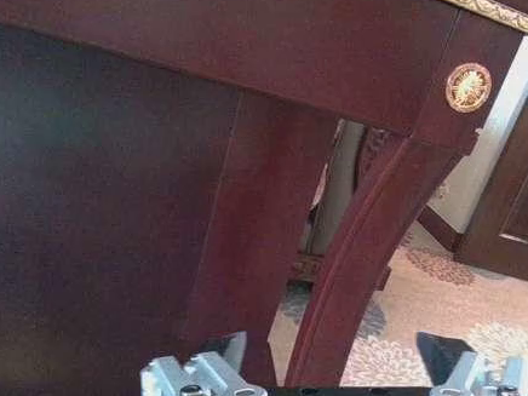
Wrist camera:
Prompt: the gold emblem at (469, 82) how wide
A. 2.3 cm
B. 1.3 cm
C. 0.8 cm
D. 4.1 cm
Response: D. 4.1 cm

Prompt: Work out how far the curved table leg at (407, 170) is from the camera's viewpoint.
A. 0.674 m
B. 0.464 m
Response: B. 0.464 m

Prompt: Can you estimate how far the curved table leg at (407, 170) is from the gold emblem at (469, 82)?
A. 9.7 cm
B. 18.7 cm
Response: A. 9.7 cm

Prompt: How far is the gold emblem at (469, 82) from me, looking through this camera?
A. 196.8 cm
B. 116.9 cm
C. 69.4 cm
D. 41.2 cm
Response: D. 41.2 cm

